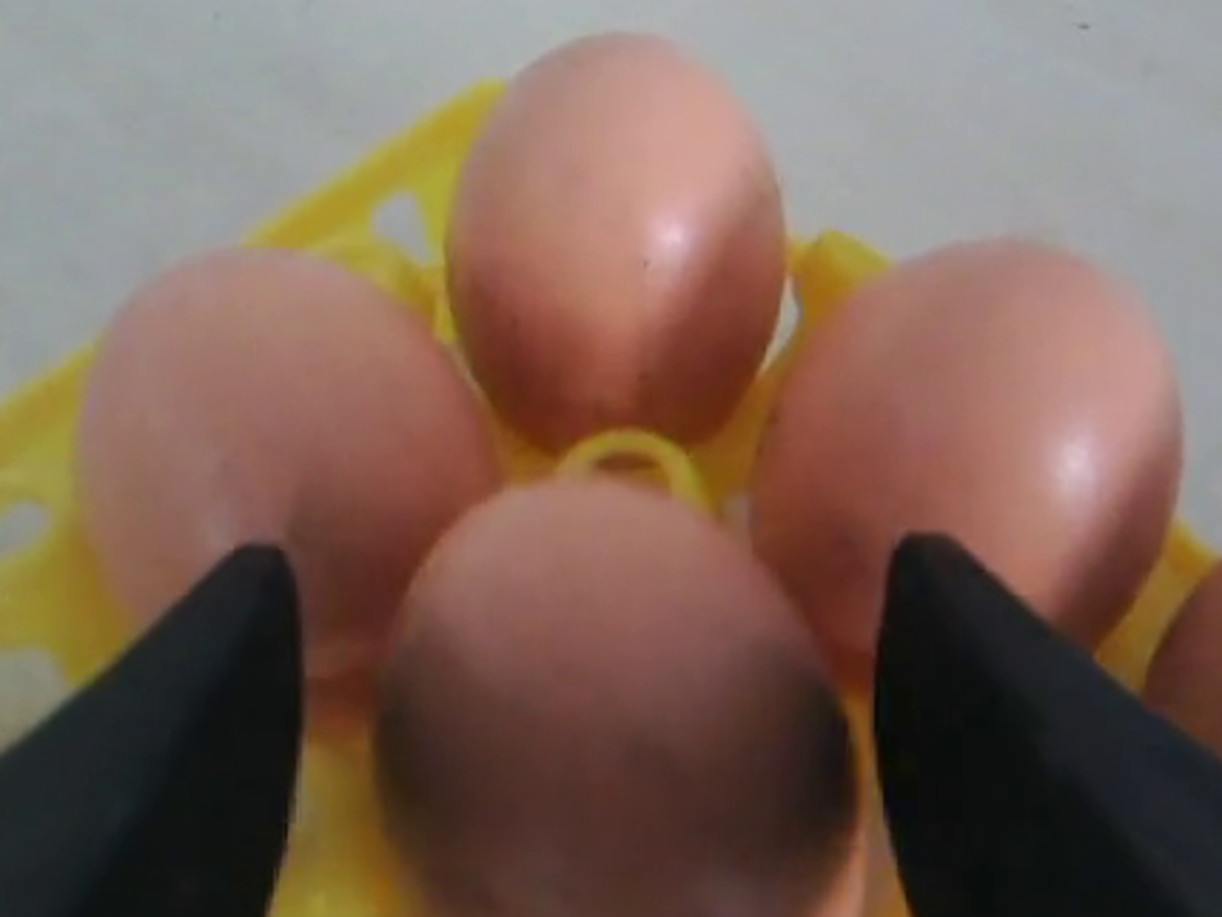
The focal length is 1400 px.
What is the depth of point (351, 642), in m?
0.133
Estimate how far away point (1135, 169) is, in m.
0.252
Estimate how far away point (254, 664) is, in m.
0.096
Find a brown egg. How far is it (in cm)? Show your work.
Pixel: (613, 234)
Edges: (598, 38), (629, 424)
Size in pixels = sqrt((629 - 598)^2 + (424 - 38)^2) = 387 px
True size: about 4.6 cm
Depth = focal length * true size / size in pixels = 1400 * 4.6 / 387 = 16.6 cm
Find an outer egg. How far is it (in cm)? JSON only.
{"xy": [272, 405], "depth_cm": 13.6}
